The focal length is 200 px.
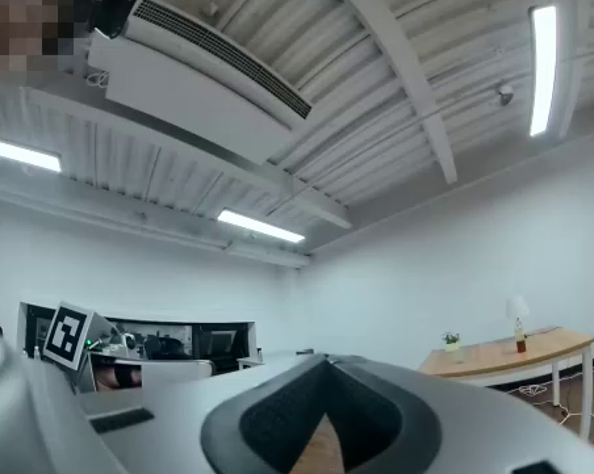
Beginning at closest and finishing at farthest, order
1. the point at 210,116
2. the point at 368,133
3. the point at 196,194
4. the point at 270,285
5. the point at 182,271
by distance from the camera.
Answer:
the point at 210,116 < the point at 368,133 < the point at 196,194 < the point at 182,271 < the point at 270,285

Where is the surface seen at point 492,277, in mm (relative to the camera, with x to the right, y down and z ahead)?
(2204, 426, 1595)

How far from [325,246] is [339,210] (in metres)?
0.793

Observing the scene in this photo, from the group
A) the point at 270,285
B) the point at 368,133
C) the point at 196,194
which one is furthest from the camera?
the point at 270,285

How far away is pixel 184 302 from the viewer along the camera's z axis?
9.258 ft

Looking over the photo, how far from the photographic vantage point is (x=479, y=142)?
5.776 ft

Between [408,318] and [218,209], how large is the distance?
3167mm

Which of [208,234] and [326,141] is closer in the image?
[326,141]

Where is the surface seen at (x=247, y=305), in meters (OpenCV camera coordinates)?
(-0.913, 1.221, 3.462)

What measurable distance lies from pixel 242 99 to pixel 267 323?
3443mm

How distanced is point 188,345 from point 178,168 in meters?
2.600

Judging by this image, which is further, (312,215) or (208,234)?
(312,215)

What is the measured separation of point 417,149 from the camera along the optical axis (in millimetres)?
2015

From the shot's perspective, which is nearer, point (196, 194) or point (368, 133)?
point (368, 133)

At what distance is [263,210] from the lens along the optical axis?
10.361 feet

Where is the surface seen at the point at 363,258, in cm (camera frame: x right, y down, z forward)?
(103.9, 32.5, 298.8)

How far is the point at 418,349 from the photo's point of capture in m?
2.013

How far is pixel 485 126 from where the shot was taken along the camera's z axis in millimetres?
1544

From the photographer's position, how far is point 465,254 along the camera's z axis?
6.194 ft

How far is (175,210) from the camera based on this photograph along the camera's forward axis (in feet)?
9.437

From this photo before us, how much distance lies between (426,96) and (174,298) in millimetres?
3825

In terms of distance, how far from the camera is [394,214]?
2638mm

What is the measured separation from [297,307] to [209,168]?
2.824m
